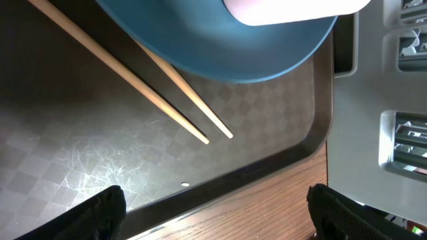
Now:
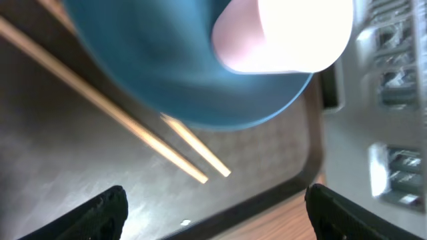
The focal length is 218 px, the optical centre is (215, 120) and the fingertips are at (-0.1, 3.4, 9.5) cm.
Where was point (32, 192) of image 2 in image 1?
[20, 144]
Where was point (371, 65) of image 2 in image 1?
[395, 22]
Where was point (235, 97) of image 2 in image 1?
[244, 51]
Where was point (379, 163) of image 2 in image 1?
[388, 132]
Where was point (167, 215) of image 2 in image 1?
[166, 176]
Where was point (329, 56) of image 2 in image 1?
out of view
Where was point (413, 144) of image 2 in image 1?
out of view
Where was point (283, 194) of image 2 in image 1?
[285, 160]
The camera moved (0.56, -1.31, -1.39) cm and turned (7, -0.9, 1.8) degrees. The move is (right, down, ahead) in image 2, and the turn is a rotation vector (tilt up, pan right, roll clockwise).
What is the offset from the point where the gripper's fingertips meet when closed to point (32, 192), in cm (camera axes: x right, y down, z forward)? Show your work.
Same point in image 1: (20, 144)
Lens distortion: small
Without the rotation = (20, 144) rotated by (-7, 0.9, -1.8) degrees = (23, 177)
Parallax in y = 177 - 192 = -15 px
Pixels from centre = 177 - 120 = 57 px
Depth = (focal length * move down - pixels from centre * move ahead) / parallax = (218 * (-1.31) - 57 * (-1.39)) / (-15) = (-285.58 - (-79.23)) / (-15) = -206.35 / (-15) = 13.8 cm
Right of the camera ≈ -11.8 cm
Down from the camera ≈ 4.7 cm
From the fingertips = (right, down, depth) - fingertips = (-11.8, 4.7, 13.8) - (-0.1, 3.4, 9.5) = (-11.7, 1.3, 4.3) cm
Is that point where the fingertips would close? no
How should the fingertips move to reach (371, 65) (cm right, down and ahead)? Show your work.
Same point in image 1: (395, 22)
Lens distortion: small
Without the rotation = (395, 22) rotated by (-7, 0.9, -1.8) degrees = (389, 46)
Parallax in y = 46 - 65 = -19 px
Pixels from centre = 46 - 120 = -74 px
Depth = (focal length * move down - pixels from centre * move ahead) / parallax = (218 * (-1.31) - (-74) * (-1.39)) / (-19) = (-285.58 - 102.86) / (-19) = -388.44 / (-19) = 20.4 cm
Right of the camera ≈ 14.8 cm
Down from the camera ≈ -5.2 cm
From the fingertips = (right, down, depth) - fingertips = (14.8, -5.2, 20.4) - (-0.1, 3.4, 9.5) = (14.9, -8.6, 10.9) cm
Is that point where the fingertips would close? no
